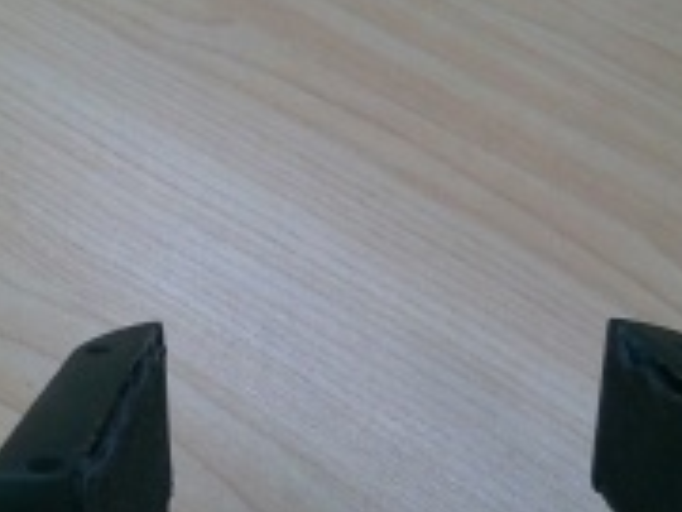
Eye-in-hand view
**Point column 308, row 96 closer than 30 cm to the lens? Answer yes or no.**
Yes

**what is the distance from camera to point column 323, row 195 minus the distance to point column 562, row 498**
4.1 cm

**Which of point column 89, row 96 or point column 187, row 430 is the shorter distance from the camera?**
Point column 187, row 430

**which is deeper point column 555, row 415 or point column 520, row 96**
Point column 520, row 96

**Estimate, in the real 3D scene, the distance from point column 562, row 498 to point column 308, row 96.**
12.1 cm

